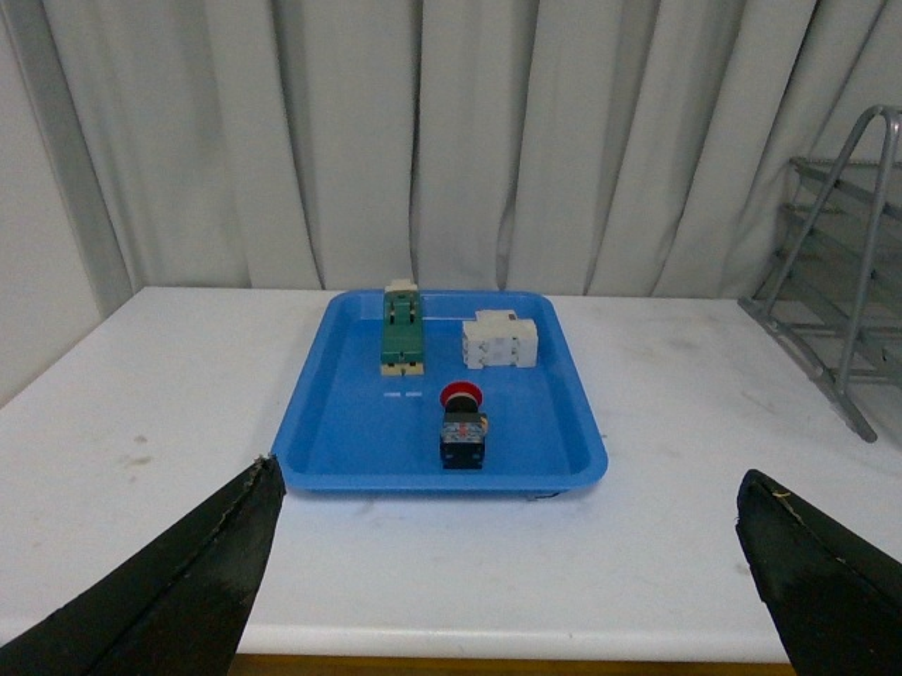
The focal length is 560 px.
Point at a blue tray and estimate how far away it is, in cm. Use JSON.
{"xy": [358, 430], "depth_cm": 51.7}
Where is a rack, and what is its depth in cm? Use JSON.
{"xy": [863, 280], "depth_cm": 52.8}
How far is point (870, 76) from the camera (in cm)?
59.8
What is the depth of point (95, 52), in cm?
58.9
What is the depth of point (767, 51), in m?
0.581
